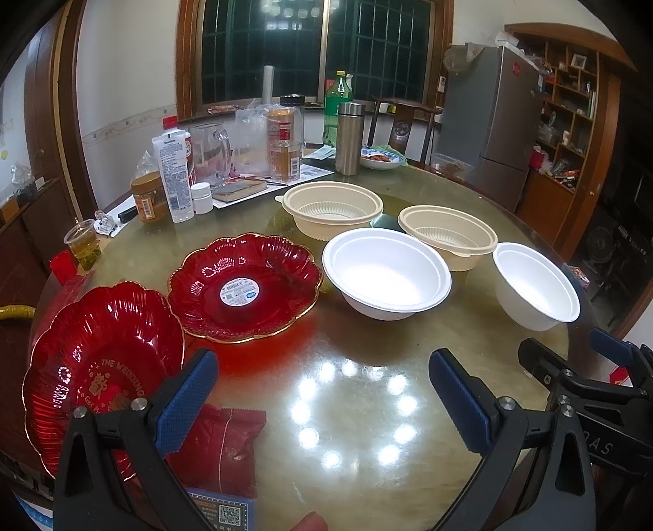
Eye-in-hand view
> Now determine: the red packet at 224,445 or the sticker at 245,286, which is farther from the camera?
The sticker
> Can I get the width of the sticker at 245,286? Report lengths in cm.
Roughly 4.4 cm
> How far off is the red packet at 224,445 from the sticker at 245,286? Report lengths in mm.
Roughly 169 mm
